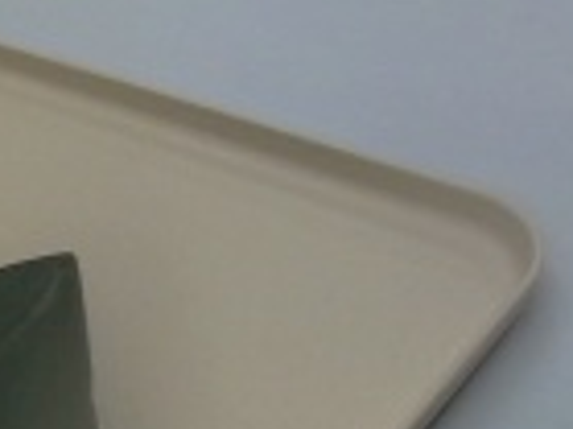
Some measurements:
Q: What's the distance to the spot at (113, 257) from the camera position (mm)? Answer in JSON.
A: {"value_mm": 283}
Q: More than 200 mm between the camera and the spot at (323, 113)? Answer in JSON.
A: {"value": true}
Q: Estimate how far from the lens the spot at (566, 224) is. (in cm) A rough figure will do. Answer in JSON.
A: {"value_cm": 28}
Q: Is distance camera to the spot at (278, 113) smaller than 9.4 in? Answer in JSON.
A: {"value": false}
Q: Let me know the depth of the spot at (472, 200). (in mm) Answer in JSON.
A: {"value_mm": 272}
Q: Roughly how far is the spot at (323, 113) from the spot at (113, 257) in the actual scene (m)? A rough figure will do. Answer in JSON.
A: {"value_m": 0.11}
